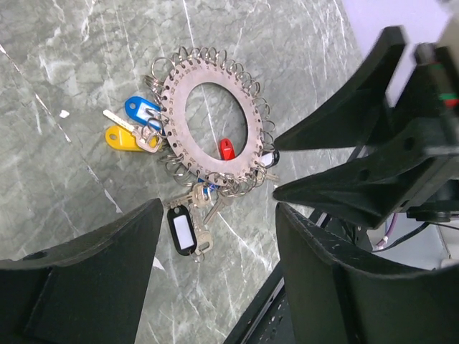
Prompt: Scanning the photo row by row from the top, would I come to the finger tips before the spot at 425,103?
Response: no

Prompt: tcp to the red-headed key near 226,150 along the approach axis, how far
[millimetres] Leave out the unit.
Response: 133

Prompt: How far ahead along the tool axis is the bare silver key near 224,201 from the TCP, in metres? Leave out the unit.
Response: 0.088

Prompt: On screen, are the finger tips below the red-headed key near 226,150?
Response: yes

